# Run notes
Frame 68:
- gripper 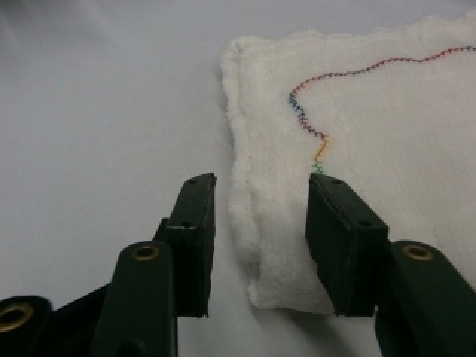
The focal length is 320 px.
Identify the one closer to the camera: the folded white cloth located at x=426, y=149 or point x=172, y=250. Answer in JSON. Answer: {"value": "point x=172, y=250"}
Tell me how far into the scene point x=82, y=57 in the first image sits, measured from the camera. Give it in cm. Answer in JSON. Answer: {"value_cm": 20.6}
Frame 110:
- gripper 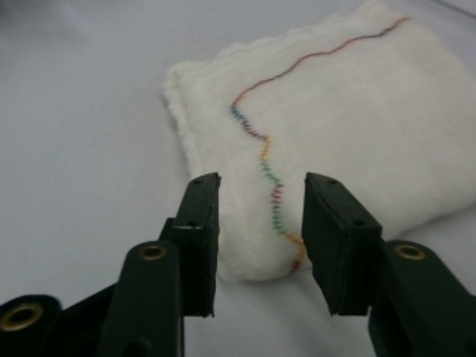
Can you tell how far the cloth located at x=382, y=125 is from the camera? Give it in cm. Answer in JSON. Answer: {"value_cm": 14.7}
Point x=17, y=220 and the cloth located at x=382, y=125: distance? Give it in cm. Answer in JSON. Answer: {"value_cm": 18.3}
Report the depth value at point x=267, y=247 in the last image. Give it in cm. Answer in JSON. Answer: {"value_cm": 12.8}
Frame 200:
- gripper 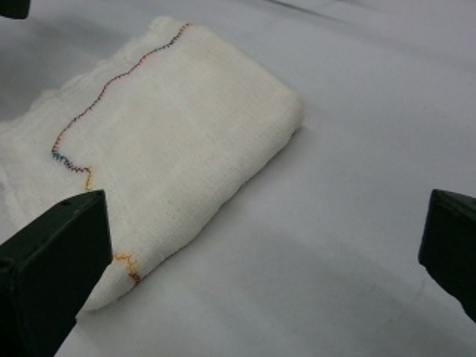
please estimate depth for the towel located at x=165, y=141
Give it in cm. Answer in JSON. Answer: {"value_cm": 15.4}
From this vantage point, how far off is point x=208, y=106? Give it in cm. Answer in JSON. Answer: {"value_cm": 16.2}
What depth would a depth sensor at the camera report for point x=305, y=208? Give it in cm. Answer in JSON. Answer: {"value_cm": 14.3}
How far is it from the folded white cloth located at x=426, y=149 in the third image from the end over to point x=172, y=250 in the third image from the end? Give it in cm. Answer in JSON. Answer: {"value_cm": 10.4}
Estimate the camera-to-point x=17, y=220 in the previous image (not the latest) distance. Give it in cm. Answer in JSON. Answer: {"value_cm": 16.0}
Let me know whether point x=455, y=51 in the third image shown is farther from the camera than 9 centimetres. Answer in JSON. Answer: {"value": true}
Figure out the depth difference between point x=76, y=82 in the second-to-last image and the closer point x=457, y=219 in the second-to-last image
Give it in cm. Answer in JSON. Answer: {"value_cm": 7.6}
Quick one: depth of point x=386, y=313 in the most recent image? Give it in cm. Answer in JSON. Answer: {"value_cm": 11.6}
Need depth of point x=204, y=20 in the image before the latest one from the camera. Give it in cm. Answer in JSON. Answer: {"value_cm": 23.5}
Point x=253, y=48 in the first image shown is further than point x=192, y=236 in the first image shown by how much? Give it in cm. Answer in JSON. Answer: {"value_cm": 10.6}
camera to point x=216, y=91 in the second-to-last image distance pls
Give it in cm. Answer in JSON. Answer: {"value_cm": 17.8}
